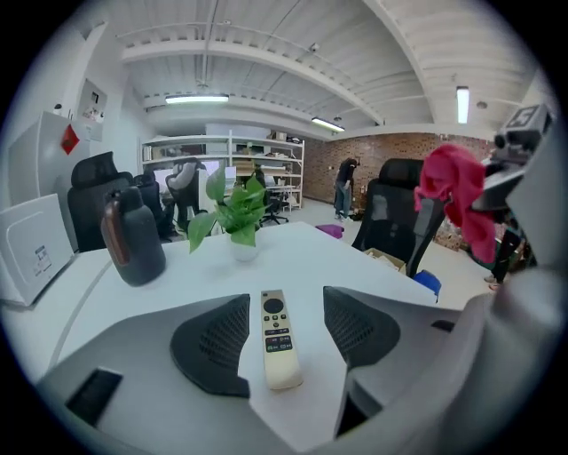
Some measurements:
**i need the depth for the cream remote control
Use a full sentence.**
The distance between the camera and the cream remote control comes out to 16.1 centimeters.

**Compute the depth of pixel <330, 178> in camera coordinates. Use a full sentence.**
Pixel <330, 178> sits 477.8 centimeters from the camera.

